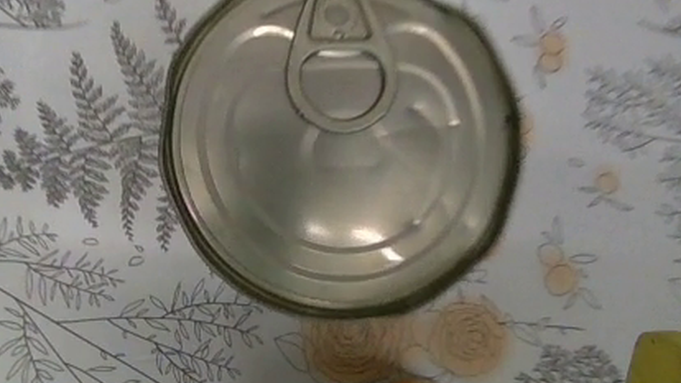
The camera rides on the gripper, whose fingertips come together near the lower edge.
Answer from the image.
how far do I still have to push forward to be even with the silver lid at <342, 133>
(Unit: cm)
5 centimetres.
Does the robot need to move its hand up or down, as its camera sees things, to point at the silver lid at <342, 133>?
Up.
